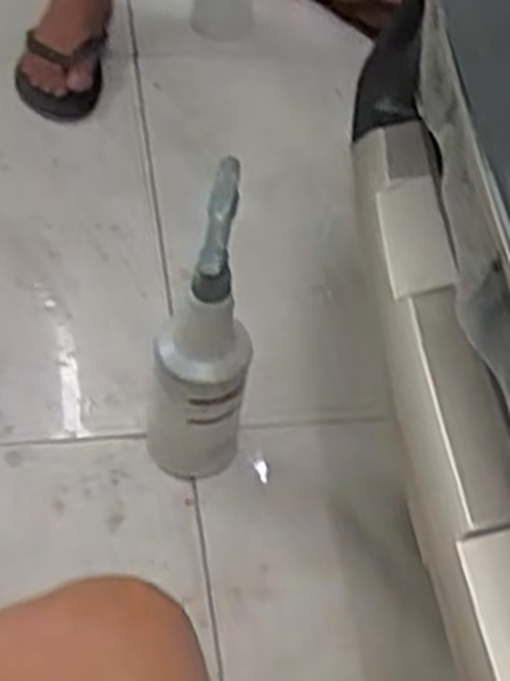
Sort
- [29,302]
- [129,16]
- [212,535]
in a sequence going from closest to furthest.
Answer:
[212,535] → [29,302] → [129,16]

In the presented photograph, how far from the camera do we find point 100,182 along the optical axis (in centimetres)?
131.0

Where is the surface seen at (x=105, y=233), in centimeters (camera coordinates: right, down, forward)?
(-17.6, -12.6, 125.1)

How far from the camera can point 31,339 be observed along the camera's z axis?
1135 mm

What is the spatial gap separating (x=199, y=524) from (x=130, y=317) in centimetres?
26.0

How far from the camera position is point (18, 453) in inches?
41.11

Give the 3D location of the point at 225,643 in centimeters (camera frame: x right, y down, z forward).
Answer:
(-2.8, 28.2, 100.2)

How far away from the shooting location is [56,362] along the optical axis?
1.106 metres

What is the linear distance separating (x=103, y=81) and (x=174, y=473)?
1.930ft

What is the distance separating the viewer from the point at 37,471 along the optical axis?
3.421 ft

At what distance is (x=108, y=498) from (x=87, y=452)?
0.051m

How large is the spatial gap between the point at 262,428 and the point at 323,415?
0.209ft

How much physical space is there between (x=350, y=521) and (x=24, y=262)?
1.553 feet

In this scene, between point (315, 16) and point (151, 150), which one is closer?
point (151, 150)

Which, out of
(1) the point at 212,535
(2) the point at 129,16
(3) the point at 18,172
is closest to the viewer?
(1) the point at 212,535

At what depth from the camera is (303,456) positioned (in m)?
1.074

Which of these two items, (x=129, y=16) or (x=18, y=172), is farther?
(x=129, y=16)

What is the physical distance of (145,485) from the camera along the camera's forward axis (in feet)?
3.399

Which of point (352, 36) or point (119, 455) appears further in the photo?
point (352, 36)

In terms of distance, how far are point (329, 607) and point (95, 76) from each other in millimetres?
744

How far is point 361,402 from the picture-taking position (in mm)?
1092

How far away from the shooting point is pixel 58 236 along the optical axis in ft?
4.095

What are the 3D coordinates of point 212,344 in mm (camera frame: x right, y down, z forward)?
(-37, 3, 929)
